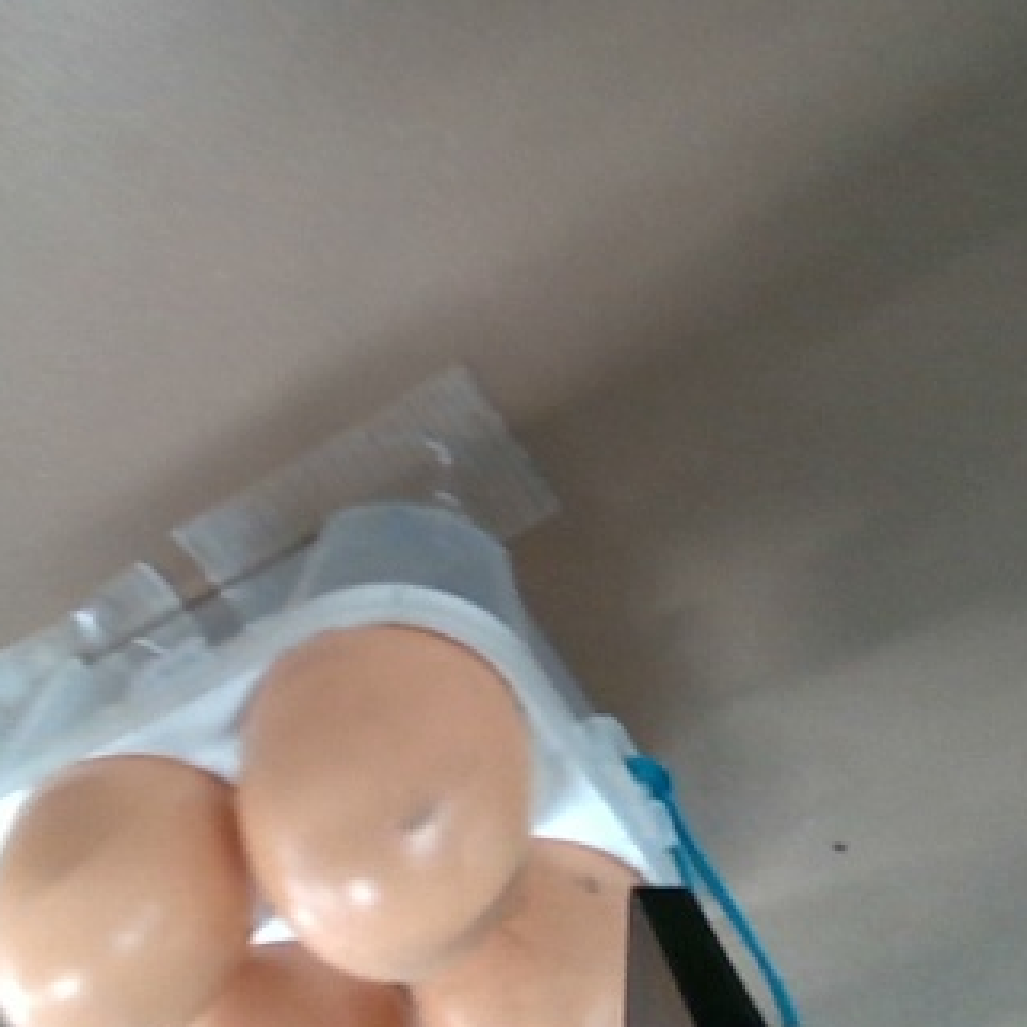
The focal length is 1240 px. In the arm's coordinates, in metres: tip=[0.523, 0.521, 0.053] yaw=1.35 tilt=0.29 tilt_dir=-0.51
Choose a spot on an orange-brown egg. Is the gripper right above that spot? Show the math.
Orange-brown egg: at (116, 897)
Going straight down, the gripper lands at: (274, 913)
Error right in the image: about -0.023 m
Error up in the image: about -0.003 m
Image right, in the arm's axes = (cos(yaw), sin(yaw)) = (cos(1.35), sin(1.35)) = (0.219, 0.976)
Image up, in the arm's axes = (-sin(yaw), cos(yaw)) = (-0.976, 0.219)
Move = error right * image right + error up * image up = -0.023 * (0.219, 0.976) + (-0.003) * (-0.976, 0.219) = (-0.002, -0.023) m
New position = tip + move = (0.523, 0.521) + (-0.002, -0.023) = (0.521, 0.498) m
Length of the move = sqrt((-0.002)^2 + (-0.023)^2) = 0.023 m
Lined up (within 0.02 m)? 0.023 >= 0.02, so no
